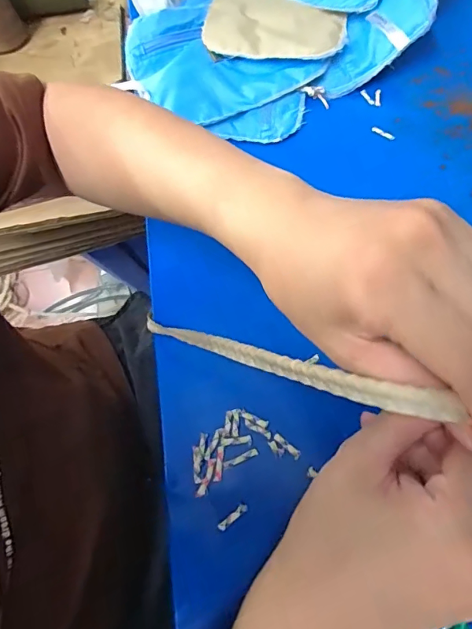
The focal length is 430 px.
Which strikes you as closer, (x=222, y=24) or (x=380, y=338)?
(x=380, y=338)

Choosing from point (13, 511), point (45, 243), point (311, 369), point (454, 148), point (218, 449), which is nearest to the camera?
point (311, 369)

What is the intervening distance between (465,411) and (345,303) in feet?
0.20

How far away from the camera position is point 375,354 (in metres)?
0.17

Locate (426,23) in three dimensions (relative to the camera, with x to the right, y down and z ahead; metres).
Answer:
(0.213, -0.324, 0.410)

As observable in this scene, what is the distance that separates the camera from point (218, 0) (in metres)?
0.50

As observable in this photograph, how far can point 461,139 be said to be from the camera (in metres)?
0.43

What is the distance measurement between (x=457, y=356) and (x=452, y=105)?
43.7 centimetres

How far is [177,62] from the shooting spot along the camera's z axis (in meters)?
0.48

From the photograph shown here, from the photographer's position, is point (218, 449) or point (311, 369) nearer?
point (311, 369)

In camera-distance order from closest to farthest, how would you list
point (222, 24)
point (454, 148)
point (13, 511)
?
1. point (13, 511)
2. point (454, 148)
3. point (222, 24)

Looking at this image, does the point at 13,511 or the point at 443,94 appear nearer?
the point at 13,511

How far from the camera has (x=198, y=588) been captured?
0.33m

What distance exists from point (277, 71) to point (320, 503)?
0.45 meters

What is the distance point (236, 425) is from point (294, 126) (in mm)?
320

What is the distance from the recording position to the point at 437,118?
43.9cm

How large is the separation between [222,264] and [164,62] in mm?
265

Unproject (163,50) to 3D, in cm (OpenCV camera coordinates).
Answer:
(-8.0, -31.2, 48.4)

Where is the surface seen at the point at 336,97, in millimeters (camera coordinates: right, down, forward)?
(124, -261, 472)

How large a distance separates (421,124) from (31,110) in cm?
38.6

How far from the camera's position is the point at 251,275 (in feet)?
1.34

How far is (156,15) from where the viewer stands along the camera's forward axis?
18.69 inches

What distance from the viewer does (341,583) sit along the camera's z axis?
18.5 centimetres
